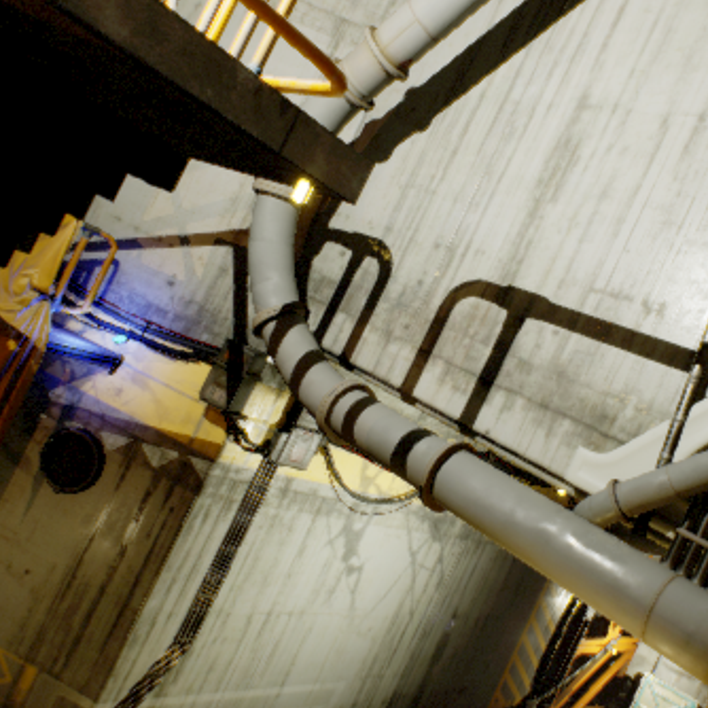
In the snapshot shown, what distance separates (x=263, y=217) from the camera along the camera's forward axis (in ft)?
24.9

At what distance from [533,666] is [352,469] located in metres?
9.65

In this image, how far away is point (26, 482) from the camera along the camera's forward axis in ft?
30.7

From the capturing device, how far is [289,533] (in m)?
9.99

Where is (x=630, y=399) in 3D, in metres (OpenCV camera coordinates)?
(2.22, 0.36, 5.17)

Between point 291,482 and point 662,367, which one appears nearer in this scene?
point 662,367

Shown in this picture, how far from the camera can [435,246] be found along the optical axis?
7163 millimetres

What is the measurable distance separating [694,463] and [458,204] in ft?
12.5

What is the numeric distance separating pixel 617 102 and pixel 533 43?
1498 mm

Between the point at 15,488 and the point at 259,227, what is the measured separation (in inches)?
191

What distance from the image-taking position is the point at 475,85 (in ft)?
24.6

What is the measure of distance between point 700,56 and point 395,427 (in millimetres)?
4273

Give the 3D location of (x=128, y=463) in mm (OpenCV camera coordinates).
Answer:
(-2784, 1363, 9071)

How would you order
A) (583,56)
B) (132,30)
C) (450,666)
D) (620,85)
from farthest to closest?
(450,666)
(583,56)
(620,85)
(132,30)

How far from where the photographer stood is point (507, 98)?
7091mm

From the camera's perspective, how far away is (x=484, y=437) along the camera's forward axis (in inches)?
242

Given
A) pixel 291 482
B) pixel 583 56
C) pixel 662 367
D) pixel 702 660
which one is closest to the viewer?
pixel 702 660

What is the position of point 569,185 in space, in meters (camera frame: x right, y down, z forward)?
(2.06, -1.61, 6.19)

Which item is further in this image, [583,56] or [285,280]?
[285,280]

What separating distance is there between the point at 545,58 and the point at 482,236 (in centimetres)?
205

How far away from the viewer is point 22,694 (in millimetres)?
9179

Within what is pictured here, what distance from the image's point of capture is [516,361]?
237 inches
